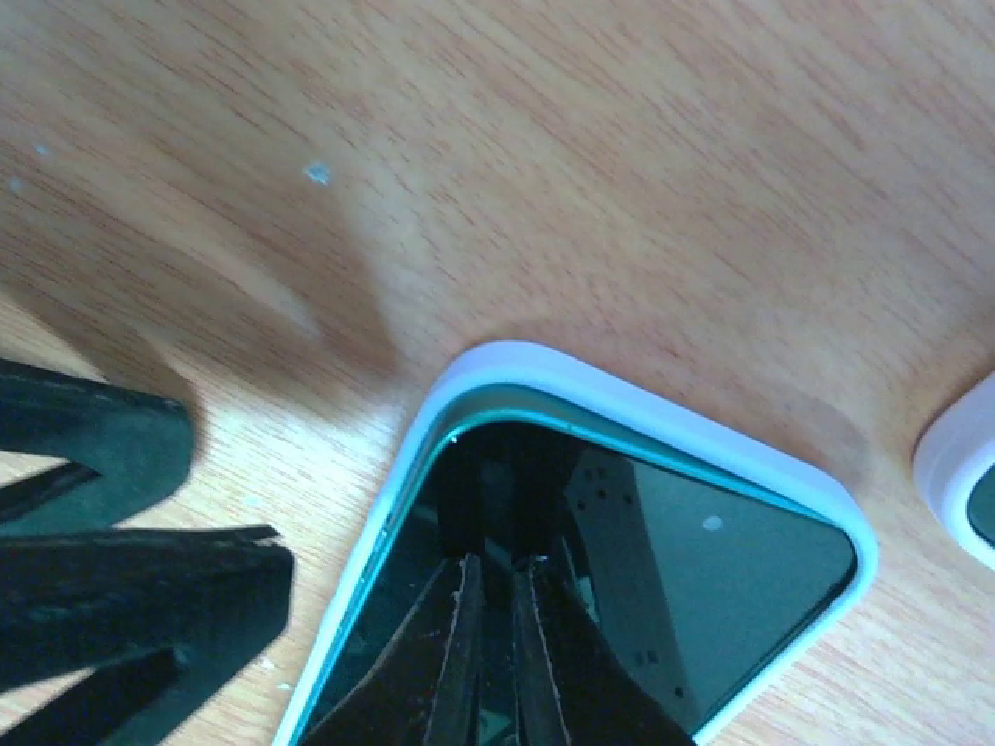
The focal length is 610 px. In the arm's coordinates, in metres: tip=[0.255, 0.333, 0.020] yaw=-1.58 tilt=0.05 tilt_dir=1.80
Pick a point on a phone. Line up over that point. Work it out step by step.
Phone: pixel (703, 571)
Spot straight below the gripper: (497, 585)
Error right in the image ≈ 0.032 m
Error up in the image ≈ 0.002 m
Image right, in the arm's axes = (cos(yaw), sin(yaw)) = (cos(-1.58), sin(-1.58)) = (-0.009, -1.000)
Image up, in the arm's axes = (-sin(yaw), cos(yaw)) = (1.000, -0.009)
Move = error right × image right + error up × image up = 0.032 × (-0.009, -1.000) + 0.002 × (1.000, -0.009) = (0.002, -0.032) m
New position = tip + move = (0.255, 0.333) + (0.002, -0.032) = (0.257, 0.301) m
Length of the move = √(0.002² + (-0.032)²) = 0.032 m
Lined up already (within 0.02 m)? 0.032 ≥ 0.02, so no
